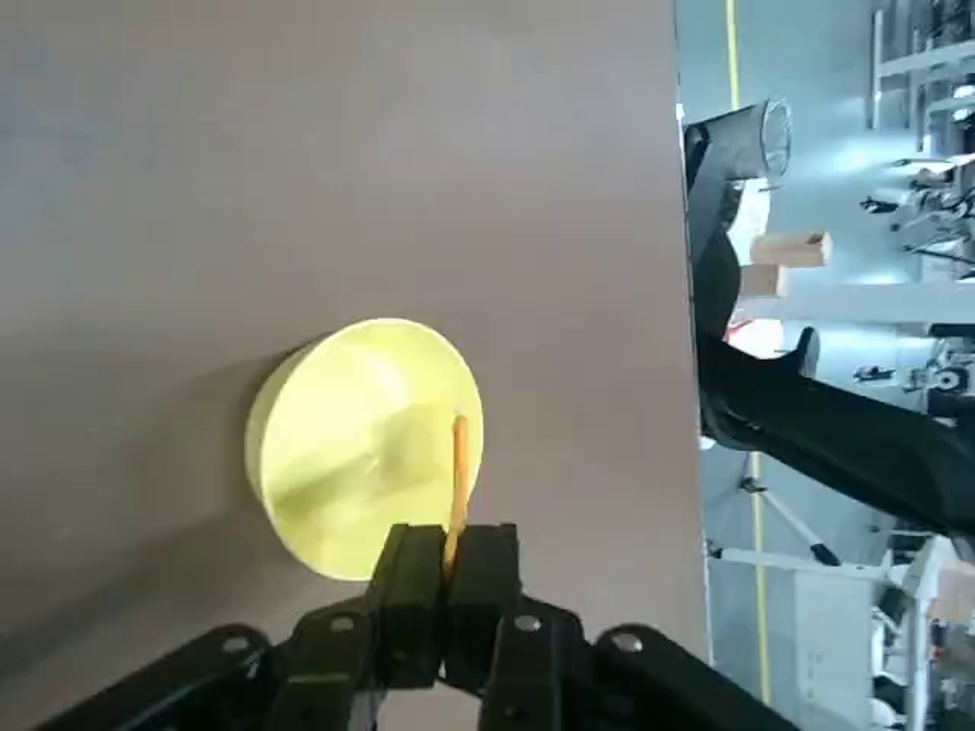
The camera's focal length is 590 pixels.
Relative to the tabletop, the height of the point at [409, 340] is 3 centimetres.
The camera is 26 centimetres above the tabletop.
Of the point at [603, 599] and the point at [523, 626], the point at [603, 599] is lower.
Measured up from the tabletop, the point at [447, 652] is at 18 centimetres.
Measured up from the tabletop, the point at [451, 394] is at 3 centimetres.
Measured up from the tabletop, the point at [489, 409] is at 0 centimetres.
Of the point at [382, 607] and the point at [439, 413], the point at [439, 413] is lower.
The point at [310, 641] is 18 centimetres above the tabletop.
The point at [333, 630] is 18 centimetres above the tabletop.
